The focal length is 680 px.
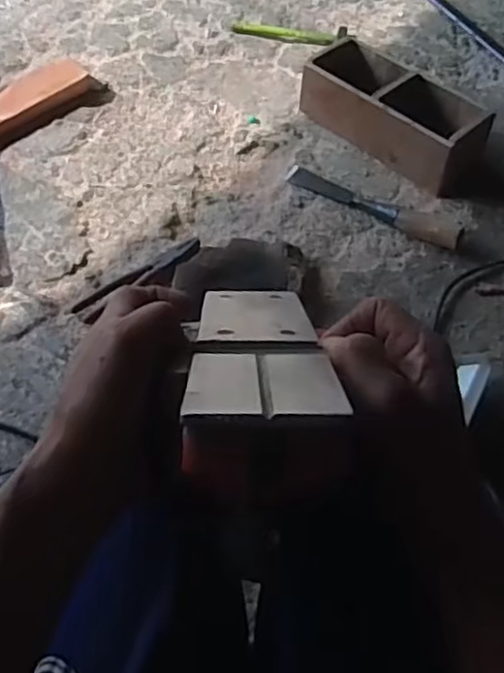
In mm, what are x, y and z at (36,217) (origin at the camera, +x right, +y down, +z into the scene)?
(-320, -184, 988)

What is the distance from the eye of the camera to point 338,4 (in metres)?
1.38

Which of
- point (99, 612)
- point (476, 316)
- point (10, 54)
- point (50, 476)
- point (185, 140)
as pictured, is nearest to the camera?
point (50, 476)

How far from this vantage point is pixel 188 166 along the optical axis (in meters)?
1.07

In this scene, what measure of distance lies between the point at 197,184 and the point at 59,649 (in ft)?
2.49

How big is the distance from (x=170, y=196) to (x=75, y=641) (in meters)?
0.73

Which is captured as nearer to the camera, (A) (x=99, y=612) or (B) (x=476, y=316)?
(A) (x=99, y=612)

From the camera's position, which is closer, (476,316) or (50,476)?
(50,476)

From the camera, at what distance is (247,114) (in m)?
1.15

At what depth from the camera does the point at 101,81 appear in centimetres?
117.0

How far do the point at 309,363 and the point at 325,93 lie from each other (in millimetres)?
811

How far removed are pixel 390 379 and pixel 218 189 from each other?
749 millimetres

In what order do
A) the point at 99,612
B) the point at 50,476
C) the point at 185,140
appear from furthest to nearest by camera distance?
the point at 185,140
the point at 99,612
the point at 50,476

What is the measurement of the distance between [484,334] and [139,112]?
0.68 metres

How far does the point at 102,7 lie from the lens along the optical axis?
1.31m

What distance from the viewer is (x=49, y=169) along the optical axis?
41.16 inches

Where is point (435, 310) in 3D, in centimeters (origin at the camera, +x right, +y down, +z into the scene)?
(24.4, -4.3, 90.4)

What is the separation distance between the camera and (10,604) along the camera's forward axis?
0.34 meters

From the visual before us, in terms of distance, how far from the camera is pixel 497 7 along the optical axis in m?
1.35

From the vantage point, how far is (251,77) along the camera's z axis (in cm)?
121.1

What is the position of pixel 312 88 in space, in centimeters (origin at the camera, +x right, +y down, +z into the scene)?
(10.3, -42.2, 107.9)

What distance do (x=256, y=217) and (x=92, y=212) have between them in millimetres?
248

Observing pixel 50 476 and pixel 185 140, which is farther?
pixel 185 140
